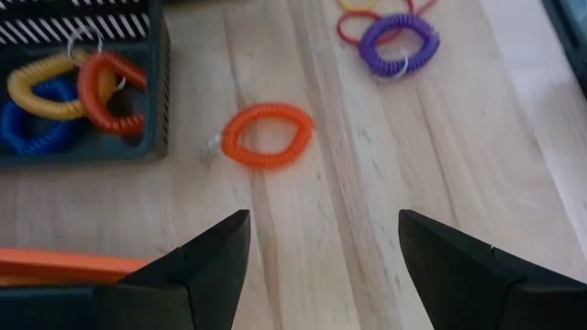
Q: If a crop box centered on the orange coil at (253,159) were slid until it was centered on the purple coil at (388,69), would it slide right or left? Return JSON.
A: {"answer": "right"}
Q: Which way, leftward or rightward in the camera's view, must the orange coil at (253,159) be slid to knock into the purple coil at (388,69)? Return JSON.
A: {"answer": "rightward"}
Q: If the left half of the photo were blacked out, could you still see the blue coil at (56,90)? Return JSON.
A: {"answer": "no"}
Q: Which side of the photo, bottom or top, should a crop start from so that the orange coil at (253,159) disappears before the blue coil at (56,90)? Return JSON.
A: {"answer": "bottom"}
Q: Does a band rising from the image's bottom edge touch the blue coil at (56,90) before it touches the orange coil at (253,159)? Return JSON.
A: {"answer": "no"}
